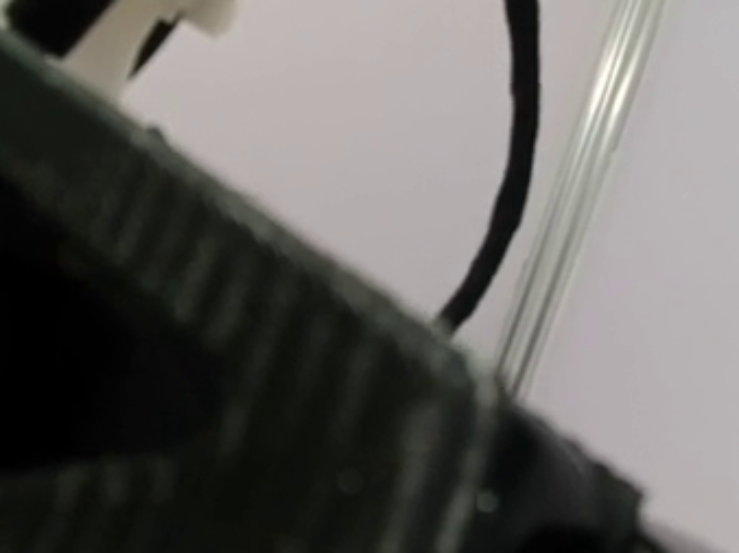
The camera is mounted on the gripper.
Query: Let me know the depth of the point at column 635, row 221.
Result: 37.9 inches.
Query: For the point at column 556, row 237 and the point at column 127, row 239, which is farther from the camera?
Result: The point at column 556, row 237.
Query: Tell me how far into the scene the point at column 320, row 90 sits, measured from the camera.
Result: 34.3 inches.
